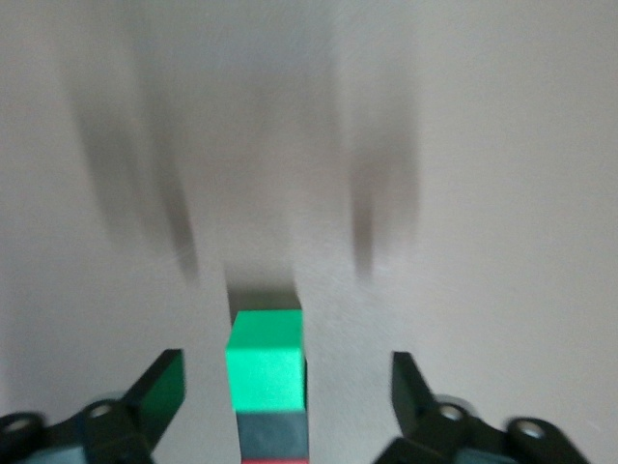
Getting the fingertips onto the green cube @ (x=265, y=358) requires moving 1.0 cm left, 0.9 cm up and 0.0 cm back.
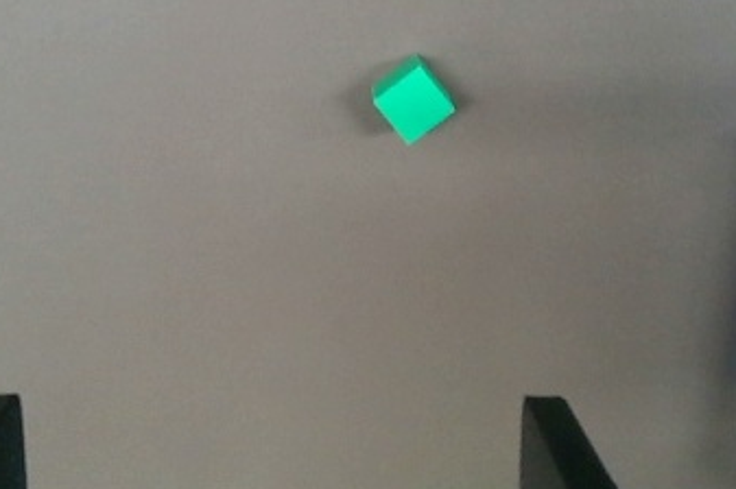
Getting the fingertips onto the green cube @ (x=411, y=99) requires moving 5.8 cm right, 5.2 cm up and 33.5 cm forward.
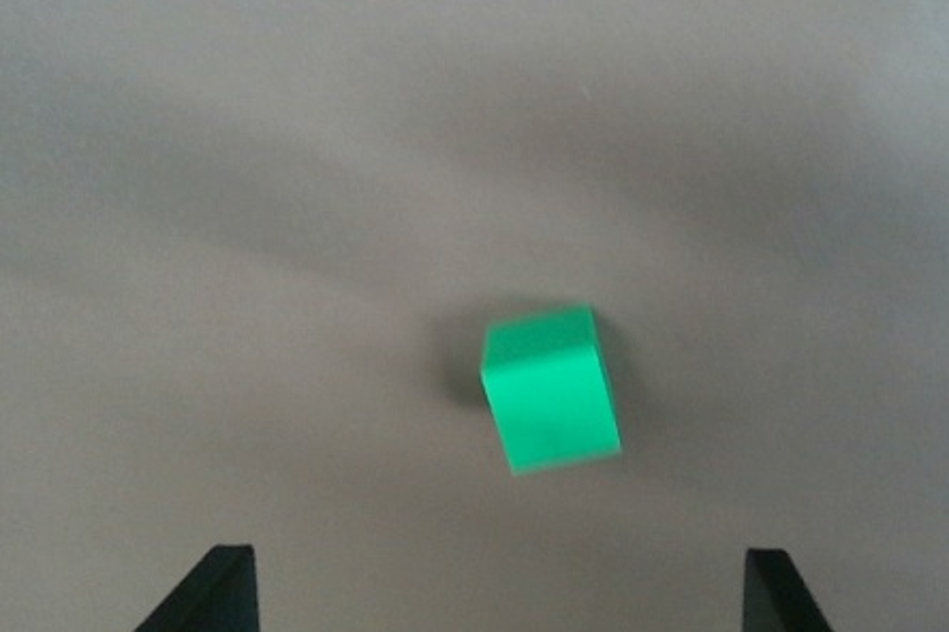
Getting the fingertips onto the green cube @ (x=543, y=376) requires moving 0.7 cm right, 3.2 cm up and 6.9 cm forward.
